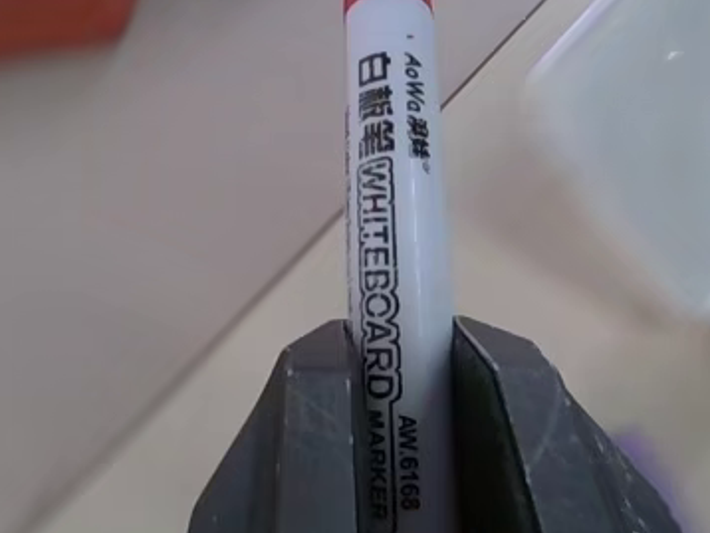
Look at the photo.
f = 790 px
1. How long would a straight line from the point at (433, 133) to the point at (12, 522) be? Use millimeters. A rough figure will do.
196 millimetres.
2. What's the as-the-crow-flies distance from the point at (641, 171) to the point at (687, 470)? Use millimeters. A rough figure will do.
80 millimetres.
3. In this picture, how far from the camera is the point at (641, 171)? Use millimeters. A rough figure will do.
211 millimetres.
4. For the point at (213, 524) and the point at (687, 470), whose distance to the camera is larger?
The point at (687, 470).
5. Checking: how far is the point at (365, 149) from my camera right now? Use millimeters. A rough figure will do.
100 millimetres.
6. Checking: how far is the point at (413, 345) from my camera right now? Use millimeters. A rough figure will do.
87 millimetres.
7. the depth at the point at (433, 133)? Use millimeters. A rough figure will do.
103 millimetres.
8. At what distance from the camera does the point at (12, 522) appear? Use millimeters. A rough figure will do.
230 millimetres.
